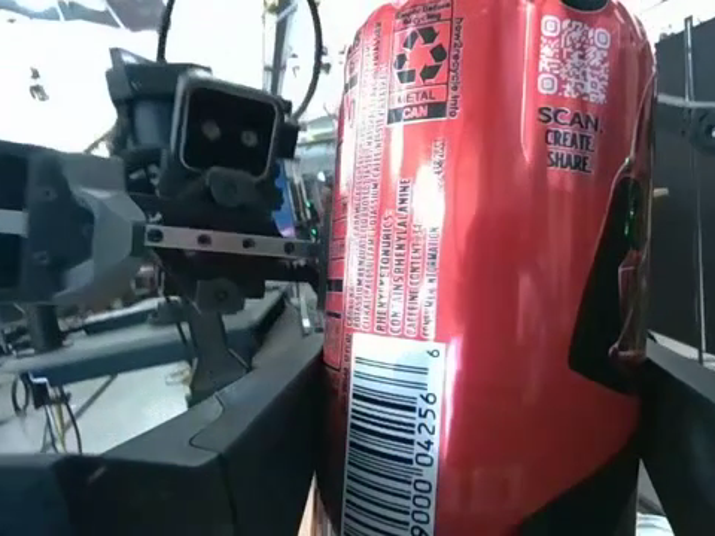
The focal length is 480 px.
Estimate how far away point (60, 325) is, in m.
0.99
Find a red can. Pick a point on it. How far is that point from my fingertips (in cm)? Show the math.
Where the fingertips would meet: at (476, 356), depth ≈ 11.0 cm
Red can: at (484, 340), depth ≈ 8.0 cm
Ahead = object depth - fingertip depth = 8.0 - 11.0 = -3.0 cm
Right of the fingertips ≈ -0.1 cm
Down from the fingertips ≈ -0.8 cm
Straight-line distance = √(ahead² + right² + down²) = √((-3.0)² + (-0.1)² + (-0.8)²) = 3.1 cm
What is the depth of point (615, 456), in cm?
8.5
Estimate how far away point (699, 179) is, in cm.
239.6
